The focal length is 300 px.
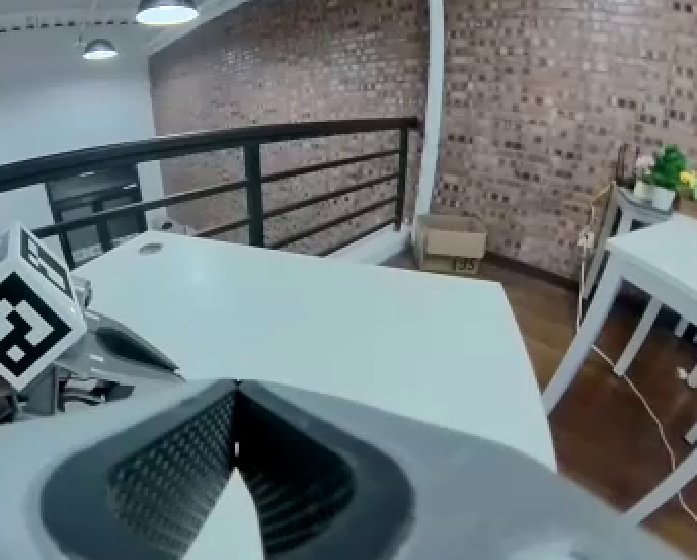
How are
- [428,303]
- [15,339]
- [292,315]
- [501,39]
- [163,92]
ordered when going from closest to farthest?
[15,339] → [292,315] → [428,303] → [501,39] → [163,92]

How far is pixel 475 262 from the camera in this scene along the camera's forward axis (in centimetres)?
216.8

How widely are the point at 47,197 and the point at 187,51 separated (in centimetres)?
312.1

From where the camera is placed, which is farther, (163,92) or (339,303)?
(163,92)

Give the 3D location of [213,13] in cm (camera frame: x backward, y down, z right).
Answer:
(-256.0, -319.7, -139.4)

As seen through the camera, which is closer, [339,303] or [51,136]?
[339,303]

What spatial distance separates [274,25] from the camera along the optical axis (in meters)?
2.369

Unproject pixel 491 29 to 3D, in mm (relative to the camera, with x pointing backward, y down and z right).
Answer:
(-1666, -1541, 1078)

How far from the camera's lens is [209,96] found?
3.273 metres

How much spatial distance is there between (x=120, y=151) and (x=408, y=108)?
83.87 inches

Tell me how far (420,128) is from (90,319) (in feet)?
8.155

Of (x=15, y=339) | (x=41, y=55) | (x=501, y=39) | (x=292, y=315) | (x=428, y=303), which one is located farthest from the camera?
(x=41, y=55)

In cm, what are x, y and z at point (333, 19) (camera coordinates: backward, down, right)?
(-210.9, -219.6, 3.0)

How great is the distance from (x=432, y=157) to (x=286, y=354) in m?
2.138

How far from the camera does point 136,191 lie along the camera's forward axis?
4521 millimetres

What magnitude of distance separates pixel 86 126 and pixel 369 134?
4.240 m

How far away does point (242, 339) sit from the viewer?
41.2cm

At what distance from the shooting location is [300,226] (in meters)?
3.342

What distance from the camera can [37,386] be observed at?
135 mm

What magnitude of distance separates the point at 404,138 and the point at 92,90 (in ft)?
14.975

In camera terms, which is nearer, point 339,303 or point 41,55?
point 339,303

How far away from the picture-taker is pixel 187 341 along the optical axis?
389 millimetres

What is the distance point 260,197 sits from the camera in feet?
4.250
